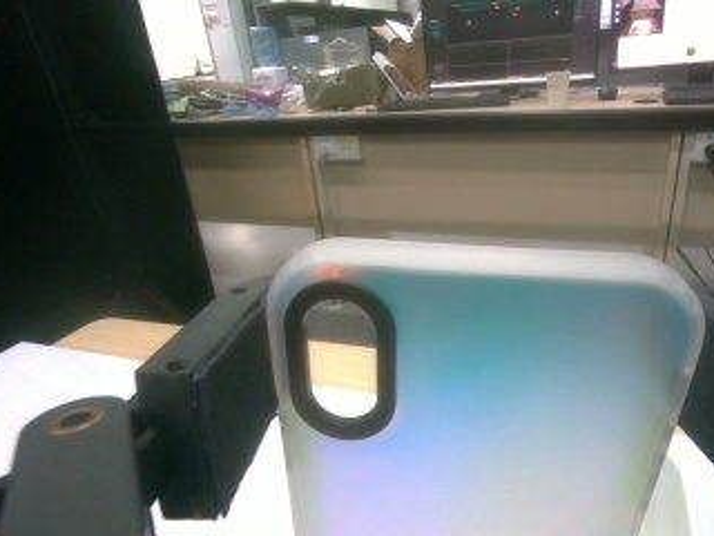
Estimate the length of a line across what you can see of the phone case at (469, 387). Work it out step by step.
Real span ≈ 6.9 cm
Edges: (275, 387), (688, 387)
Apparent span = 688 - 275 = 413 px
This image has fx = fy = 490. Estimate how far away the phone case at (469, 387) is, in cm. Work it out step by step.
Distance = focal length · real span / apparent span = 490 · 6.9 / 413 = 8.2 cm
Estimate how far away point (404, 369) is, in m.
0.080
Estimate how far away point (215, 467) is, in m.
0.074
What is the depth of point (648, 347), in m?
0.077
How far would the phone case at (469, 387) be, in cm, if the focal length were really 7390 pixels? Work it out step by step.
Distance = focal length · real span / apparent span = 7390 · 6.9 / 413 = 123.5 cm
